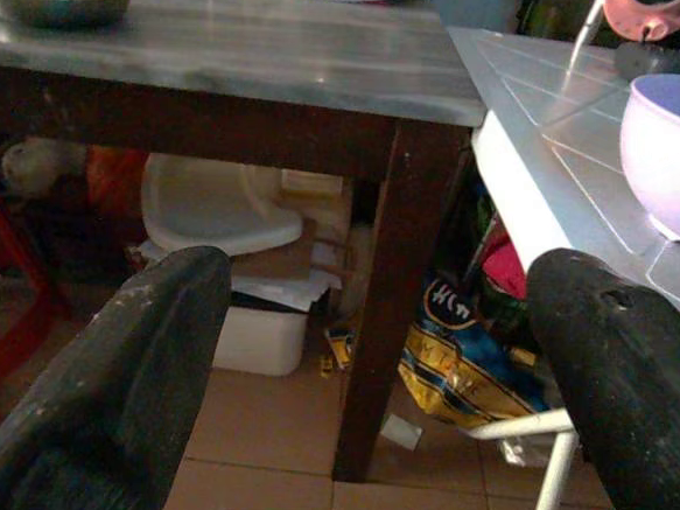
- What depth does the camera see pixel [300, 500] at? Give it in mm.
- Approximately 776 millimetres.
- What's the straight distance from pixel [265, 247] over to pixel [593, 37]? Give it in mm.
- Approximately 570 millimetres.
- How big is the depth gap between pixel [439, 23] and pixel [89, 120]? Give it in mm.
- Approximately 175 millimetres.
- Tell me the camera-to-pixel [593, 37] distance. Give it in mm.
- Approximately 566 millimetres.
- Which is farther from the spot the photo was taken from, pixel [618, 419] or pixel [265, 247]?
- Pixel [265, 247].
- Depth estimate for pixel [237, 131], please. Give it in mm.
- Approximately 403 millimetres.
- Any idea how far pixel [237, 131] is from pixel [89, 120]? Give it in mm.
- Approximately 124 millimetres.
